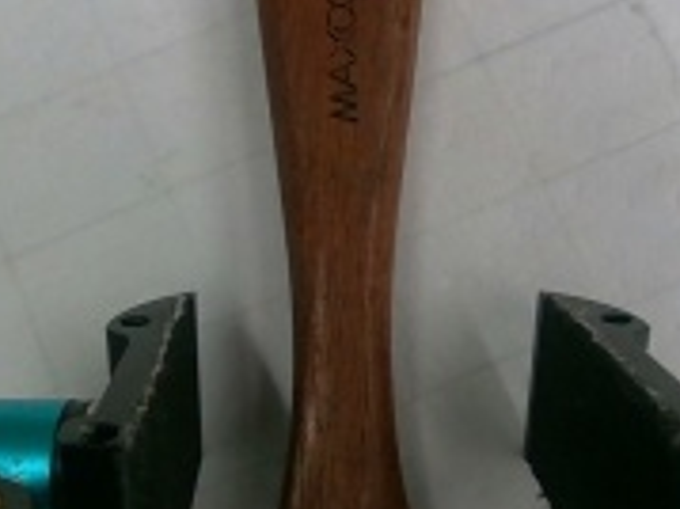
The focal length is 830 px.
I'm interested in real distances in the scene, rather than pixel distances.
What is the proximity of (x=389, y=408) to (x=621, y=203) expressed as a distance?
0.051m

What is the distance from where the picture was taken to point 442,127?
0.117 metres

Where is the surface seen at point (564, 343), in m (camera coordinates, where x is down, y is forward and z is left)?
(0.009, 0.084, -0.022)

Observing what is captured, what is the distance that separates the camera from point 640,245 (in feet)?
0.376

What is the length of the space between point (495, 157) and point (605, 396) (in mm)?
47

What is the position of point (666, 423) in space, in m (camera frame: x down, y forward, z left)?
(0.014, 0.068, -0.026)

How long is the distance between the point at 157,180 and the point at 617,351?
0.066 m

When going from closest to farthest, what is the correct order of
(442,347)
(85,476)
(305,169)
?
(85,476), (305,169), (442,347)

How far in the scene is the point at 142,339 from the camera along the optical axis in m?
0.083

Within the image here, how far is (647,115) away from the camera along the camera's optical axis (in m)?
0.118

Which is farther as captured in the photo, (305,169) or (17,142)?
(17,142)

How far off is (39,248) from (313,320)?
47 millimetres

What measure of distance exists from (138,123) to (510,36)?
5.3 cm

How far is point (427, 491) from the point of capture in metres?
0.107

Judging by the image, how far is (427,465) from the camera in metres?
0.107

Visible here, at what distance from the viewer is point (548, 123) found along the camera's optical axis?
11.8 cm

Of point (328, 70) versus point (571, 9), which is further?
point (571, 9)

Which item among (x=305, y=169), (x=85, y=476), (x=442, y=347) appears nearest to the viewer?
(x=85, y=476)

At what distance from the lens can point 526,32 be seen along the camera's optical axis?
12.0 centimetres

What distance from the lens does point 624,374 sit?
0.074 meters

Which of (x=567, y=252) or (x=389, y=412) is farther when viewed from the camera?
(x=567, y=252)

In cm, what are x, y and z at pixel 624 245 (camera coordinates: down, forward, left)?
(-0.1, 11.4, -3.8)
